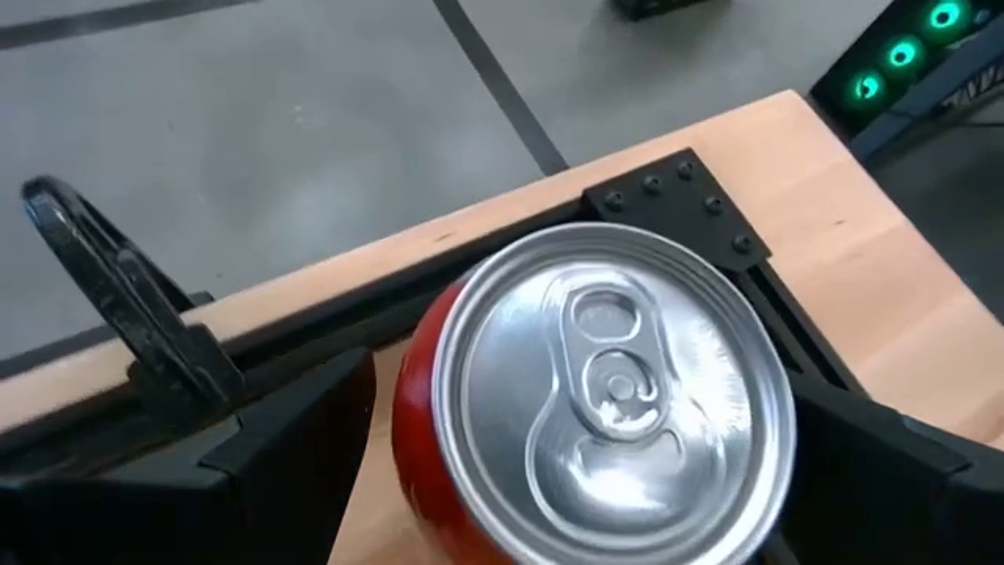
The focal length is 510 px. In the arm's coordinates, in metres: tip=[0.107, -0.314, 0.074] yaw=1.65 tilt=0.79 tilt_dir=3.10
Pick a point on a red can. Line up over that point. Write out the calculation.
Red can: pixel (612, 385)
Going straight down, the gripper lands at: (560, 369)
Gap right in the picture ≈ 0.001 m
Gap up in the picture ≈ -0.010 m
Picture right, in the arm's axes = (cos(yaw), sin(yaw)) = (cos(1.65), sin(1.65)) = (-0.079, 0.997)
Picture up, in the arm's axes = (-sin(yaw), cos(yaw)) = (-0.997, -0.079)
Move = gap right × picture right + gap up × picture up = 0.001 × (-0.079, 0.997) + (-0.010) × (-0.997, -0.079) = (0.010, 0.002) m
New position = tip + move = (0.107, -0.314) + (0.010, 0.002) = (0.117, -0.312) m
Length of the move = √(0.010² + 0.002²) = 0.010 m
Lined up to begin with (within 0.02 m)? 0.010 < 0.02, so yes
